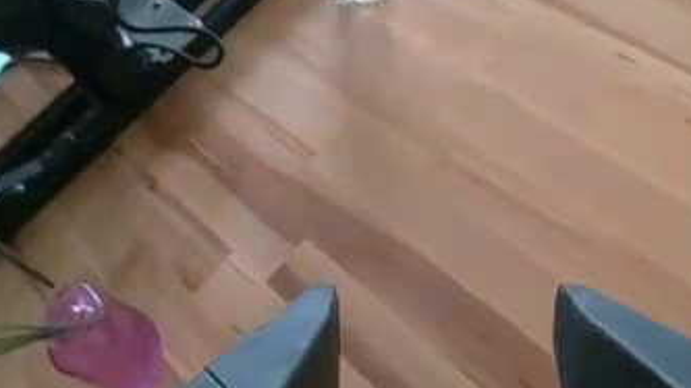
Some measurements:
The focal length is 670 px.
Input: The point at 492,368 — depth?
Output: It's roughly 41.5 cm from the lens.
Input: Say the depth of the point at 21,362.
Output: About 53.7 cm.
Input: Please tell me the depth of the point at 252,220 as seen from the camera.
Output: 53.0 cm.
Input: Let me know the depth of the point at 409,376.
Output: About 43.1 cm from the camera.
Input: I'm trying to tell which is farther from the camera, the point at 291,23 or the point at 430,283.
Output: That's the point at 291,23.
